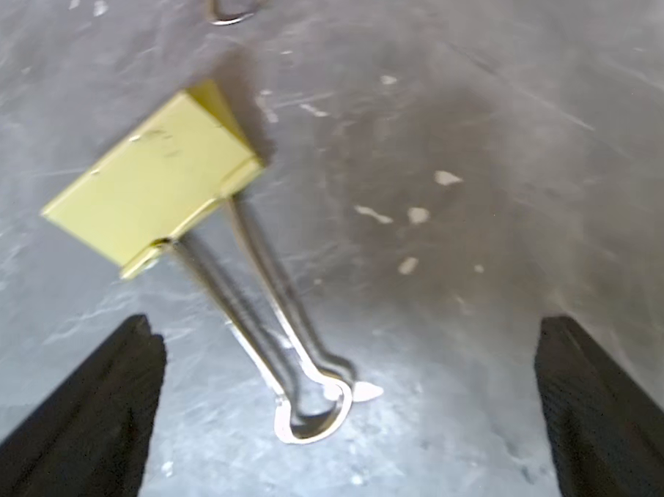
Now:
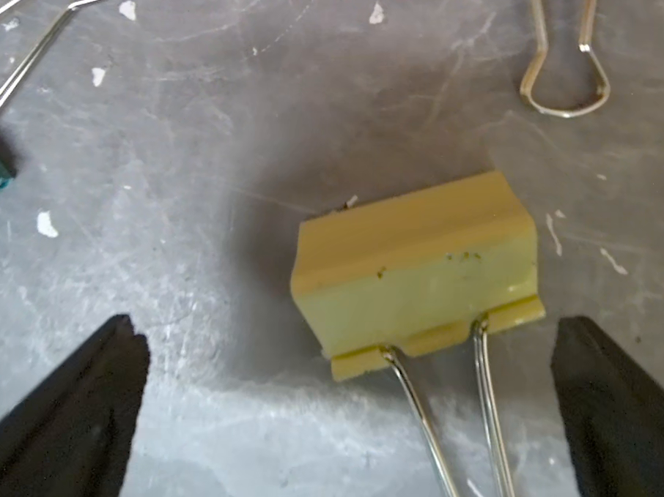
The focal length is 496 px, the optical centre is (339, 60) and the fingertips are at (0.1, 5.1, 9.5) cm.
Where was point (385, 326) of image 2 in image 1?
[148, 225]
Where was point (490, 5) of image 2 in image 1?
out of view
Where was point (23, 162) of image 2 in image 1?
out of view
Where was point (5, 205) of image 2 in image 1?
out of view
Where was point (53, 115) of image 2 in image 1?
out of view
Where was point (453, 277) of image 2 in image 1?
[158, 155]
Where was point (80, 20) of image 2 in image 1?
out of view
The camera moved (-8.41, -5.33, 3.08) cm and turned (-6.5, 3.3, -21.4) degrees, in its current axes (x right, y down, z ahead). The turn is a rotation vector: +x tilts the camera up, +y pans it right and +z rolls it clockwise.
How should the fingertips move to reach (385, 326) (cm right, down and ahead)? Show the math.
Same point in image 1: (148, 225)
Lens distortion: small
Without the rotation = (148, 225) rotated by (6.5, -3.3, 21.4) degrees = (82, 84)
Parallax in x = 82 - 385 = -303 px
Pixels from centre = 82 - 339 = -257 px
Depth = (focal length · move right - pixels from centre · move ahead) / parallax = (496 · (-8.41) - (-257) · 3.08) / (-303) = (-4171.36 - (-791.56)) / (-303) = -3379.8 / (-303) = 11.2 cm
Right of the camera ≈ 1.0 cm
Down from the camera ≈ 5.6 cm
From the fingertips = (right, down, depth) - fingertips = (1.0, 5.6, 11.2) - (0.1, 5.1, 9.5) = (0.9, 0.5, 1.7) cm
Between the fingers? maybe
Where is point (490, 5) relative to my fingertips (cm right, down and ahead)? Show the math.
Same point in image 1: out of view, so can't triangulate
Depth ≈ 12.4 cm
Right of the camera = (x - centre x) · depth / focal length = (490 - 339) · 12.4 / 496 = 3.8 cm
Down from the camera = (y - centre y) · depth / focal length = (5 - 60) · 12.4 / 496 = -1.4 cm
From the fingertips = (right, down, depth) - fingertips = (3.8, -1.4, 12.4) - (0.1, 5.1, 9.5) = (3.7, -6.5, 2.9) cm
Between the fingers? no
